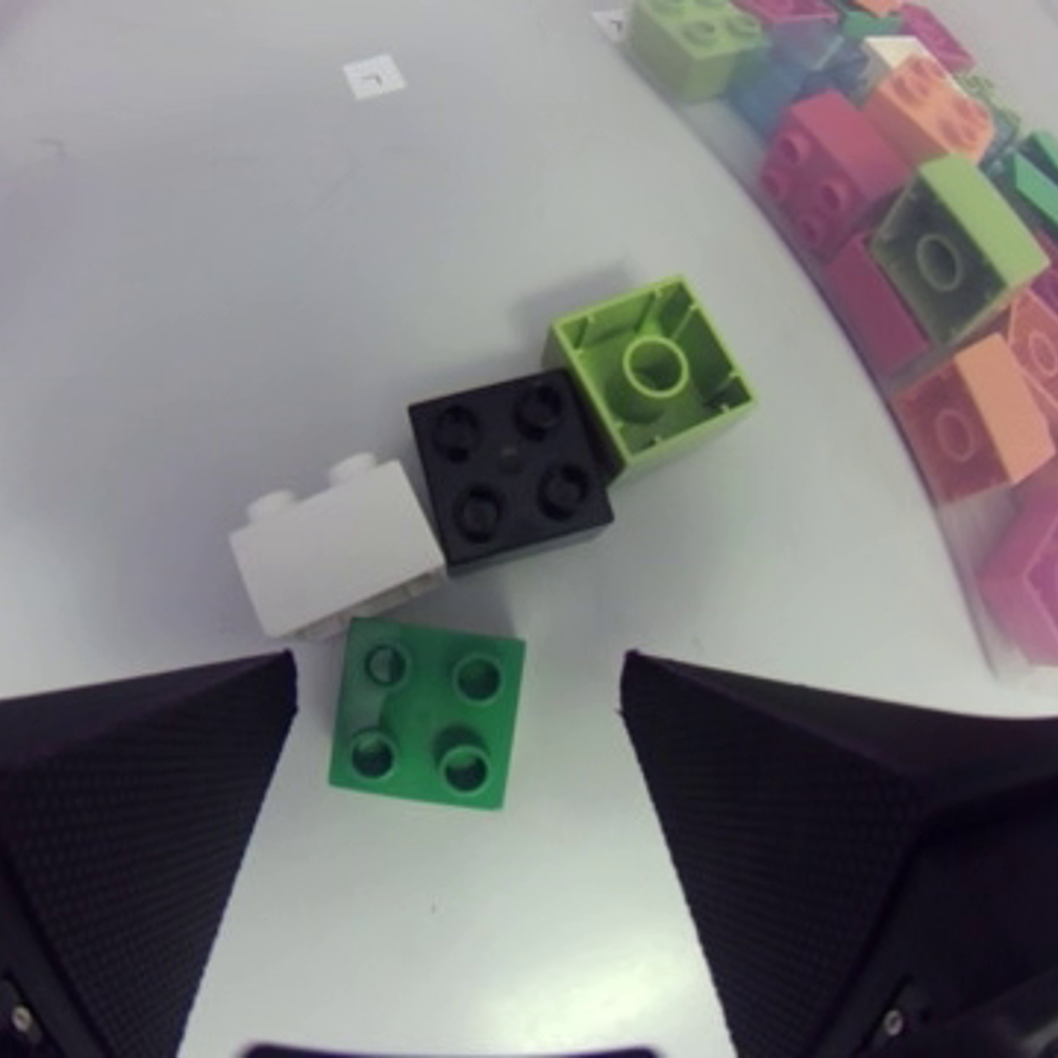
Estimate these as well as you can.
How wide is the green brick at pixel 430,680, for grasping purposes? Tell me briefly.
The green brick at pixel 430,680: about 1.2 inches.
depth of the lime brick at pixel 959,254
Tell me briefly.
Looks like 3.9 inches.
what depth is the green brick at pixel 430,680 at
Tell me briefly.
Approximately 4.4 inches.
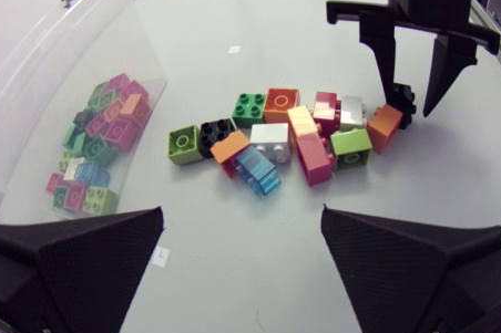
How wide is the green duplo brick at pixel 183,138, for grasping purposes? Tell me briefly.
The green duplo brick at pixel 183,138: about 1.3 inches.
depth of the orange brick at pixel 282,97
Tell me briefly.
Looks like 9.5 inches.
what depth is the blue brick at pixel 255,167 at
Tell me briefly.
Approximately 7.9 inches.
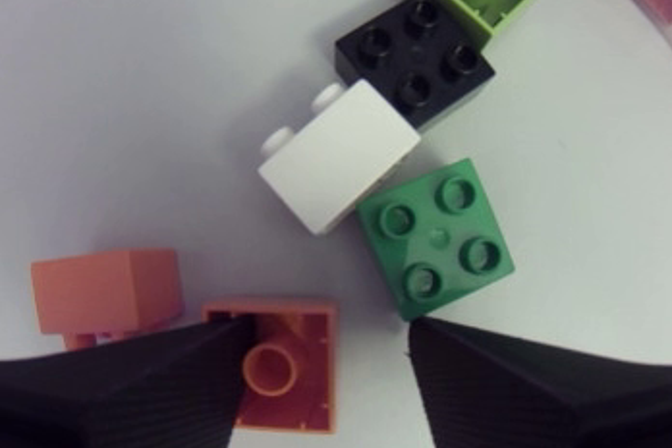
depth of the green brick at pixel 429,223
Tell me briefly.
Looks like 4.1 inches.
